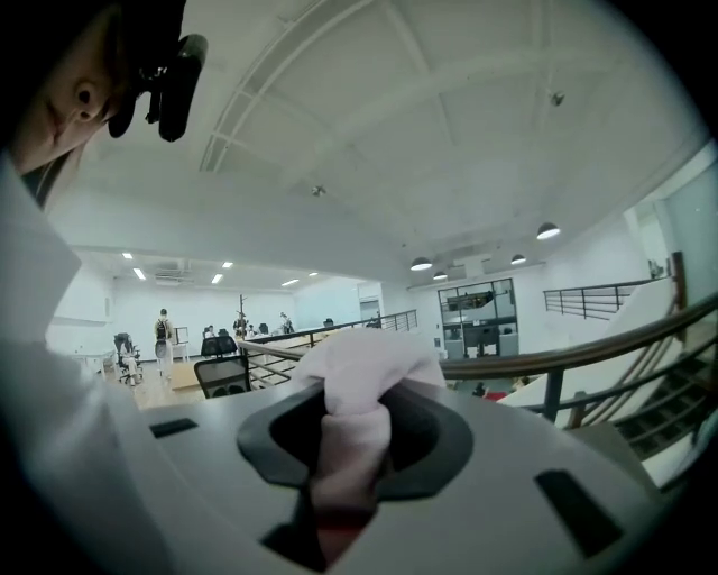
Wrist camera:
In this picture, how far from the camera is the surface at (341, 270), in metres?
3.745 m

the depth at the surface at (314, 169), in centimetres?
239.4 cm

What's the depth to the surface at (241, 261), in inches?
86.3 in

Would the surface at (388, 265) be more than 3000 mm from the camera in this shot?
yep

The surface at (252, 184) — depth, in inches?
86.5 in

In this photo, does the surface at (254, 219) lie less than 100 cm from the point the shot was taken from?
nope

